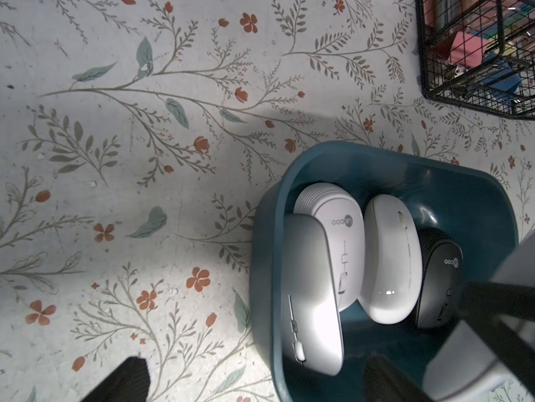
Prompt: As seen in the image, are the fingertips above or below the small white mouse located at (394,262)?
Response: below

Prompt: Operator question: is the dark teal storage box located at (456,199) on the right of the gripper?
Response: yes

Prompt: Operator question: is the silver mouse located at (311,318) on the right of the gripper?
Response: yes

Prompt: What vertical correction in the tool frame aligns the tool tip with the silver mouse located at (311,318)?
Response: 1.5 inches down

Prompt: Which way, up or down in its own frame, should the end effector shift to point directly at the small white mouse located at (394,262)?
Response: down

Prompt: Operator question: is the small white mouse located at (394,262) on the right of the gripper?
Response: yes

